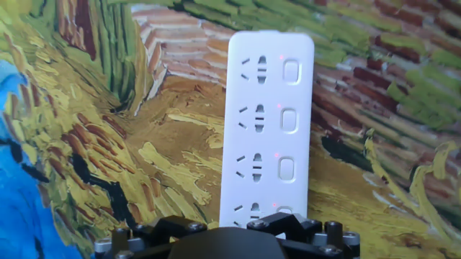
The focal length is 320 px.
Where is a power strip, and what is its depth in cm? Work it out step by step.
Position in the image: (270, 123)
Opposite edges: (224, 128), (309, 131)
Apparent size = sqrt((309 - 224)^2 + (131 - 128)^2) = 85 px
True size: about 7.3 cm
Distance from the camera = focal length * true size / apparent size = 320 * 7.3 / 85 = 27.5 cm
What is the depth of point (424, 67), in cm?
30.2
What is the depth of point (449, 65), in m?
0.301
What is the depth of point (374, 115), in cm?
30.2
